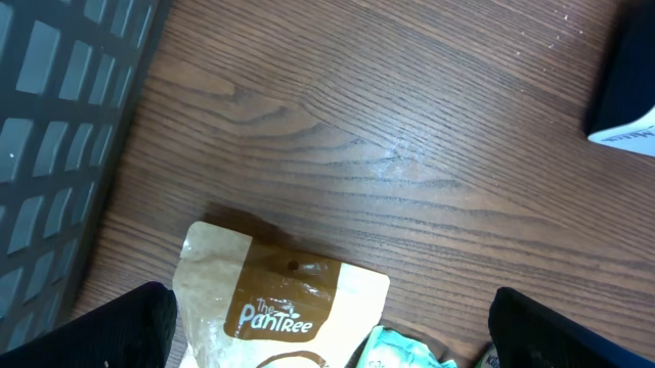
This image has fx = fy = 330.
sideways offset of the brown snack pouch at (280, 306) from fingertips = 3.2 centimeters to the left
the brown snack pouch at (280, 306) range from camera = 22.7 centimeters
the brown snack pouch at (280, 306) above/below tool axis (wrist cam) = 10.3 centimeters down
